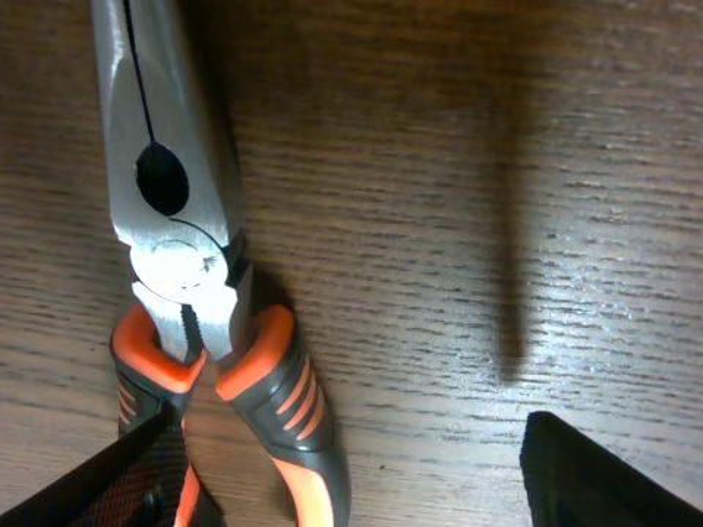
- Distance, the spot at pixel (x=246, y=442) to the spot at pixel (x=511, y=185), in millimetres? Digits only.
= 92
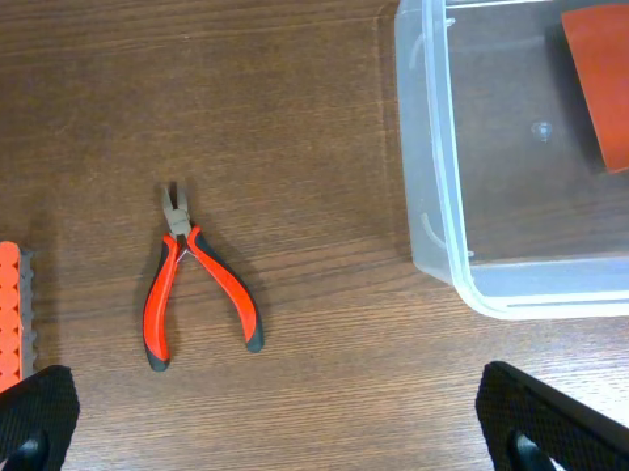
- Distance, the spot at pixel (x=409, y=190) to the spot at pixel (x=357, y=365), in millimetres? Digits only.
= 111
